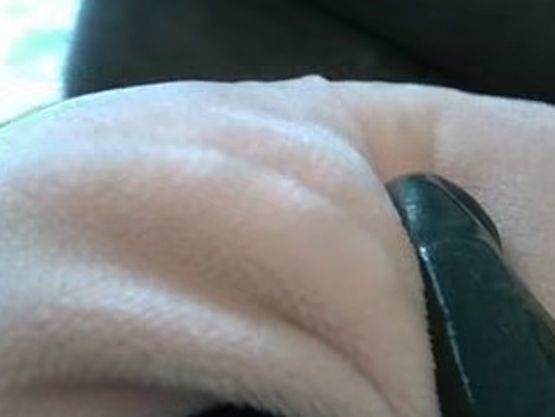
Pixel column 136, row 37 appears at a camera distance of 52.1 cm.
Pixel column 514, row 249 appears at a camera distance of 9.2 cm.
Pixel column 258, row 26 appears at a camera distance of 48.9 cm.
